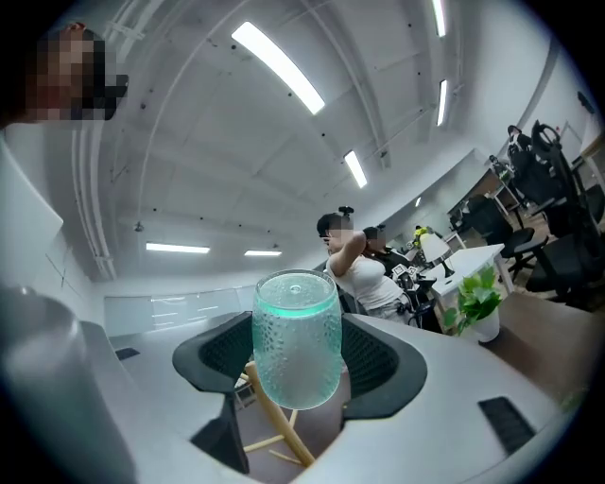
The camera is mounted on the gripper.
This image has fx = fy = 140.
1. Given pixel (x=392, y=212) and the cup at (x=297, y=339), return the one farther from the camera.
Pixel (x=392, y=212)
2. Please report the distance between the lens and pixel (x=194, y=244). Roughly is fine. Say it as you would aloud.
Three hundred twenty-four centimetres
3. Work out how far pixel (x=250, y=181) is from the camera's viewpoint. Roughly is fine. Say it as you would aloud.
Two hundred seventy-two centimetres
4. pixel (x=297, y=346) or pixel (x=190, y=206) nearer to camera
Pixel (x=297, y=346)
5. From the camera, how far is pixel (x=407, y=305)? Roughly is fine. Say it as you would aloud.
Fifty-nine centimetres
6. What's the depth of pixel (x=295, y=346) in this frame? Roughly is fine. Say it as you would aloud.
Seven centimetres
